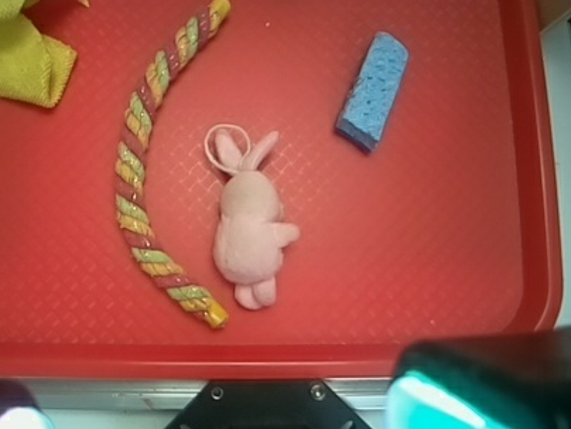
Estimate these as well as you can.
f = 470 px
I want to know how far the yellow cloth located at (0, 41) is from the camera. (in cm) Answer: about 26.3cm
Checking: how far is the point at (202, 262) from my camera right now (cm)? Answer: about 28.2cm
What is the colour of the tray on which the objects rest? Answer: Red
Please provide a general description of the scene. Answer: A tray holds a small plush rabbit, a twisted multicoloured rope-like item, a rough-textured block and part of a cloth. The plush toy lies near the middle, with the twisted item curving along its left side and the block at the upper right. Parts of a dark gripper are visible along the bottom edge of the image.
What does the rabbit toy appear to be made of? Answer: Soft plush fabric
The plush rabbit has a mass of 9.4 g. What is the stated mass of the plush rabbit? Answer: The stated mass of the plush rabbit is 9.4 g.
